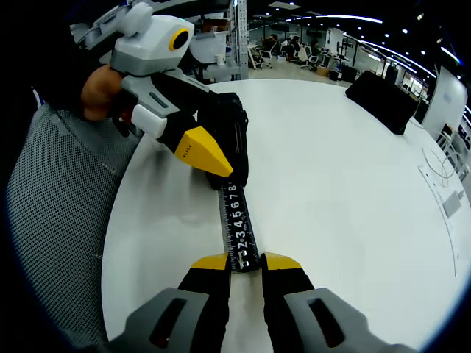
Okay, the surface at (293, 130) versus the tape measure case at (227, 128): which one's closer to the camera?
the tape measure case at (227, 128)

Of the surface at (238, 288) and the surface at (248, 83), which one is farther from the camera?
the surface at (248, 83)

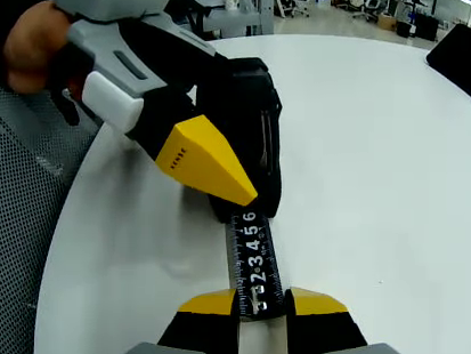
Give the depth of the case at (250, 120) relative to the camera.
12 cm

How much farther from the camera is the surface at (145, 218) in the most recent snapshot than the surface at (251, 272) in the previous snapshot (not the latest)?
5 cm

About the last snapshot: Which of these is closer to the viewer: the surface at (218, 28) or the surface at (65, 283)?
the surface at (65, 283)

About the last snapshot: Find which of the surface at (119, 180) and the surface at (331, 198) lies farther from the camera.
the surface at (119, 180)

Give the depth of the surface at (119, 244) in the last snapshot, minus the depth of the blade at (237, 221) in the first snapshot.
2 cm

